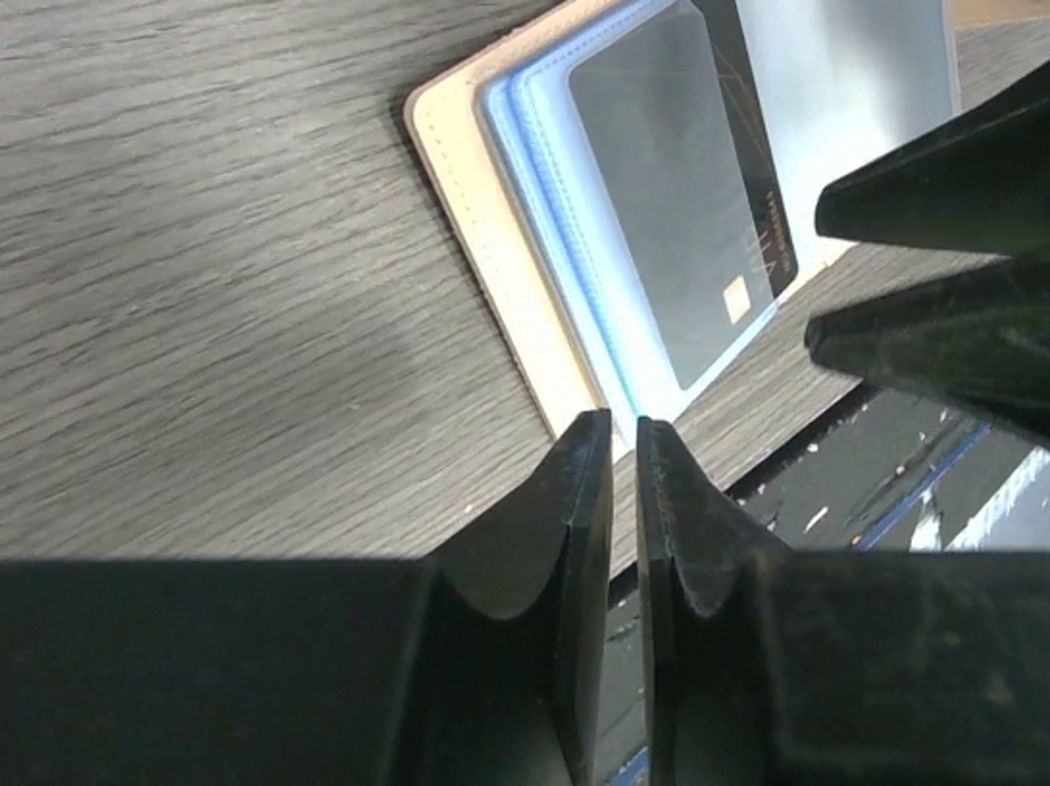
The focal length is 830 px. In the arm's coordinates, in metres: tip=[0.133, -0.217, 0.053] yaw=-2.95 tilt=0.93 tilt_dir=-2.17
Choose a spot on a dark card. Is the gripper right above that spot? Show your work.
Dark card: pixel (754, 133)
Spot straight below the gripper: (483, 374)
Offset right in the image: about 0.076 m
Offset up in the image: about 0.049 m
Image right, in the arm's axes = (cos(yaw), sin(yaw)) = (cos(-2.95), sin(-2.95)) = (-0.982, -0.190)
Image up, in the arm's axes = (-sin(yaw), cos(yaw)) = (0.190, -0.982)
Move = offset right * image right + offset up * image up = 0.076 * (-0.982, -0.190) + 0.049 * (0.190, -0.982) = (-0.065, -0.063) m
New position = tip + move = (0.133, -0.217) + (-0.065, -0.063) = (0.068, -0.280) m
Length of the move = sqrt((-0.065)^2 + (-0.063)^2) = 0.091 m
Lined up (within 0.02 m)? 0.091 >= 0.02, so no
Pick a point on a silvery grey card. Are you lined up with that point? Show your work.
Silvery grey card: pixel (675, 191)
Spot straight below the gripper: (483, 374)
Offset right in the image: about 0.047 m
Offset up in the image: about 0.037 m
Image right, in the arm's axes = (cos(yaw), sin(yaw)) = (cos(-2.95), sin(-2.95)) = (-0.982, -0.190)
Image up, in the arm's axes = (-sin(yaw), cos(yaw)) = (0.190, -0.982)
Move = offset right * image right + offset up * image up = 0.047 * (-0.982, -0.190) + 0.037 * (0.190, -0.982) = (-0.039, -0.045) m
New position = tip + move = (0.133, -0.217) + (-0.039, -0.045) = (0.094, -0.262) m
Length of the move = sqrt((-0.039)^2 + (-0.045)^2) = 0.060 m
Lined up (within 0.02 m)? 0.060 >= 0.02, so no
